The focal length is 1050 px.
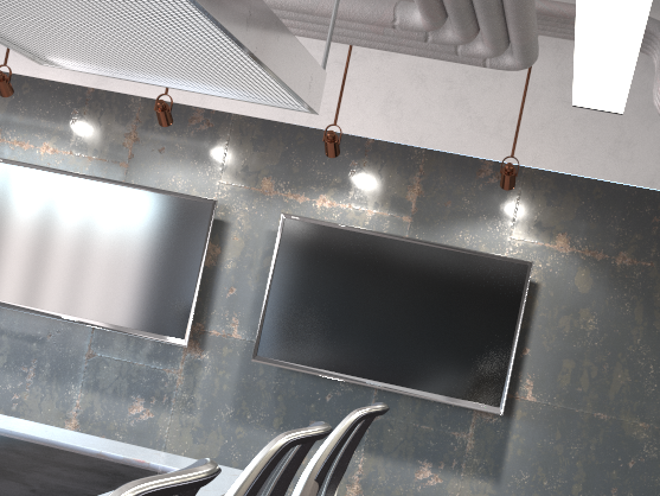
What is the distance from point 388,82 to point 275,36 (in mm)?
2816

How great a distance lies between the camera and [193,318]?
272 inches

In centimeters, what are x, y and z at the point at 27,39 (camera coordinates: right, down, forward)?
(-128, -88, 465)

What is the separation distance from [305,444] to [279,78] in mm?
1722

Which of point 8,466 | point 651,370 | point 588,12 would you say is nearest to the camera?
point 588,12

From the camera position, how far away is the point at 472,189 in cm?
659

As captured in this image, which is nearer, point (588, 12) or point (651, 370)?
point (588, 12)

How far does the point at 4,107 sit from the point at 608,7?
5312 mm

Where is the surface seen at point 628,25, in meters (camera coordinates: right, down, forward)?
(0.87, -0.65, 3.04)

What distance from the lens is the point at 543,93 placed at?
258 inches

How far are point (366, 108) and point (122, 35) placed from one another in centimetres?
286

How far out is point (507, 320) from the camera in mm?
6338

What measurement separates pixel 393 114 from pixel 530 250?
4.04 ft

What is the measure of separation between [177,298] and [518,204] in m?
2.25

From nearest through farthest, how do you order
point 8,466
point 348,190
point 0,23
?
1. point 8,466
2. point 0,23
3. point 348,190

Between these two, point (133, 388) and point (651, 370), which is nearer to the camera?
point (651, 370)

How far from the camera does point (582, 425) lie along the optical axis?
6.30m

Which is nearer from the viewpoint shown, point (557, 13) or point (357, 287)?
point (557, 13)

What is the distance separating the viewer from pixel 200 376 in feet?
22.5

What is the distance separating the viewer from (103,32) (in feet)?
13.6

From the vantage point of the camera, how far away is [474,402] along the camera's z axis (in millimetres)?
6331

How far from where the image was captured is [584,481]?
6.27m

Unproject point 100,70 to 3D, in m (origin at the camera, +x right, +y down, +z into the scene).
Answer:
(-1.06, -0.82, 5.03)
